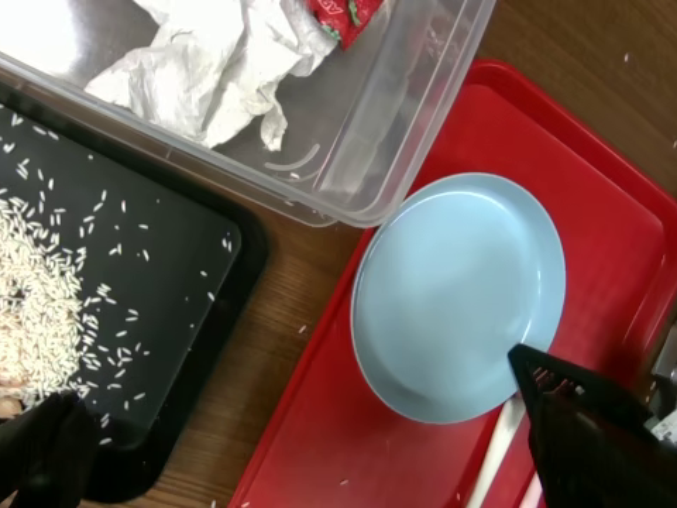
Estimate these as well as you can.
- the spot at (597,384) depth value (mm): 307
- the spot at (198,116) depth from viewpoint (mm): 245
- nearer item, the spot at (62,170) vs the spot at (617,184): spot at (62,170)
